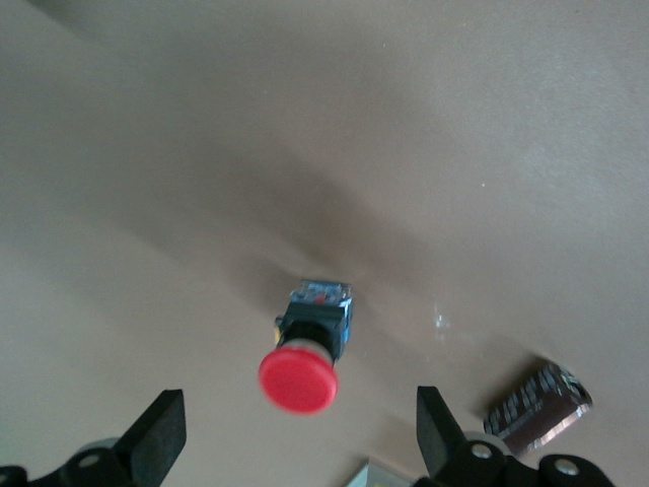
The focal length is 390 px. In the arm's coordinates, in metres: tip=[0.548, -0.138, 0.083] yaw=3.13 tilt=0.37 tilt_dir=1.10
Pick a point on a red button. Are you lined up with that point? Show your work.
Red button: at (296, 380)
Spot straight below the gripper: (313, 360)
Error right in the picture ~ -0.007 m
Error up in the picture ~ -0.008 m
Picture right, in the arm's axes = (cos(yaw), sin(yaw)) = (cos(3.13), sin(3.13)) = (-1.000, 0.012)
Picture up, in the arm's axes = (-sin(yaw), cos(yaw)) = (-0.012, -1.000)
Move = error right * picture right + error up * picture up = -0.007 * (-1.000, 0.012) + (-0.008) * (-0.012, -1.000) = (0.007, 0.008) m
Target = tip + move = (0.548, -0.138) + (0.007, 0.008) = (0.555, -0.130) m
Length of the move = sqrt(0.007**2 + 0.008**2) = 0.011 m
Lined up (within 0.02 m)? 0.011 < 0.02, so yes
